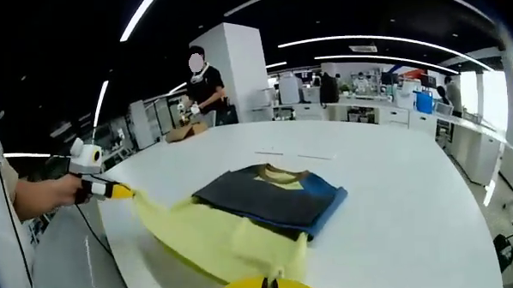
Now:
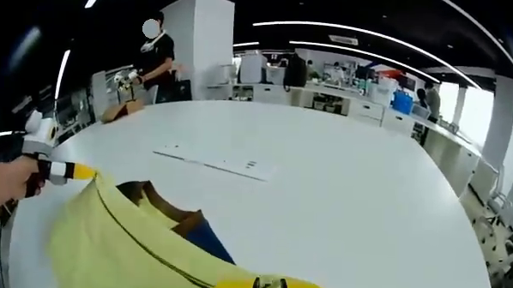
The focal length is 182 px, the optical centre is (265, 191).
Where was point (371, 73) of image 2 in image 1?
[394, 77]
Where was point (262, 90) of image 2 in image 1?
[303, 109]
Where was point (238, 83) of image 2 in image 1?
[279, 105]
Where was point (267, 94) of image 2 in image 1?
[307, 113]
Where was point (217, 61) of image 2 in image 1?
[255, 85]
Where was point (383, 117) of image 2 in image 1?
[409, 120]
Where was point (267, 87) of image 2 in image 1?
[306, 106]
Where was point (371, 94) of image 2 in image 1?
[396, 100]
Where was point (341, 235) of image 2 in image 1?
[372, 174]
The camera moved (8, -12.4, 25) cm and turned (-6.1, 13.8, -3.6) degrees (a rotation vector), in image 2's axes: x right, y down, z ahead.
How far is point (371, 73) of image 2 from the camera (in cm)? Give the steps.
In image 1: (394, 77)
Lens distortion: too large to triangulate
Depth by eye: about 395.6 cm
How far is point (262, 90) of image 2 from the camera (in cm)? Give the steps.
In image 1: (303, 109)
Lens distortion: too large to triangulate
Depth by eye: about 194.9 cm
